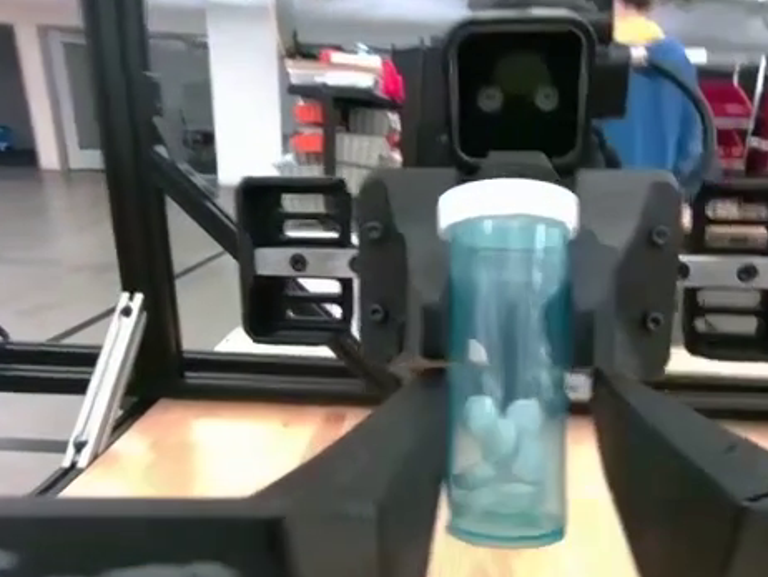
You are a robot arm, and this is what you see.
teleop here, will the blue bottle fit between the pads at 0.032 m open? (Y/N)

Y

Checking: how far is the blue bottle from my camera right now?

0.096 m

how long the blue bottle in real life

0.064 m

